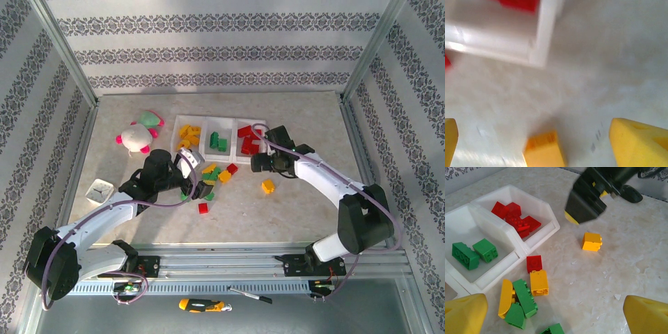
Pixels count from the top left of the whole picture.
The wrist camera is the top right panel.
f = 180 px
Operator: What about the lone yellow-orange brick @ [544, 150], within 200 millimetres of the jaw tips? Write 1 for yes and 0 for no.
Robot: 1
